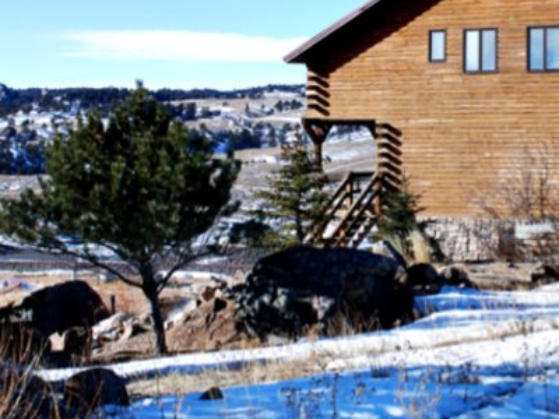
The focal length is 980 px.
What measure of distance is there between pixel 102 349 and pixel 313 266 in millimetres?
5040

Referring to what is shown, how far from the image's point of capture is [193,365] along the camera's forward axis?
497 inches

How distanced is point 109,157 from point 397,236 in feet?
33.4

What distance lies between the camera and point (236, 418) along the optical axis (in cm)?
729

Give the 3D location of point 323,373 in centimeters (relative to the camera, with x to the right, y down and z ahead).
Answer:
(43, 158, 956)

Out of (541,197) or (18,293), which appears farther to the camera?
(18,293)

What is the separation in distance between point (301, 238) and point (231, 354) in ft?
44.3

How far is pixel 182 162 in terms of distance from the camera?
16836 mm

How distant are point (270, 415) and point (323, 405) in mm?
497

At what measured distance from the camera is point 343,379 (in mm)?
8791

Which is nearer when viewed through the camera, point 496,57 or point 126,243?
point 126,243

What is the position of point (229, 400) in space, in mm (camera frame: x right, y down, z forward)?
(-392, 1535, 8067)

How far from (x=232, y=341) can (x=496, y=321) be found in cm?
492

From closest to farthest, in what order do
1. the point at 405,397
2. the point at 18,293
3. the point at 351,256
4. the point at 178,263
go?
the point at 405,397 → the point at 351,256 → the point at 178,263 → the point at 18,293

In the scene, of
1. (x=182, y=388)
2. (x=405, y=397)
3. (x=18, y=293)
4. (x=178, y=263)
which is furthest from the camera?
(x=18, y=293)

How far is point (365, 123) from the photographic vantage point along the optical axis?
3020 centimetres

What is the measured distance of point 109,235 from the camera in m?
16.9

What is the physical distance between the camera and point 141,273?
1759cm

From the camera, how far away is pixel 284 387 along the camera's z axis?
838cm

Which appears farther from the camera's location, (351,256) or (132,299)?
(132,299)

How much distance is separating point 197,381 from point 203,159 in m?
7.31

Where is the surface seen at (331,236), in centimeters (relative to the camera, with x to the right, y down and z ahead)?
(147, 76, 2745)

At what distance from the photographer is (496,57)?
26.6 meters
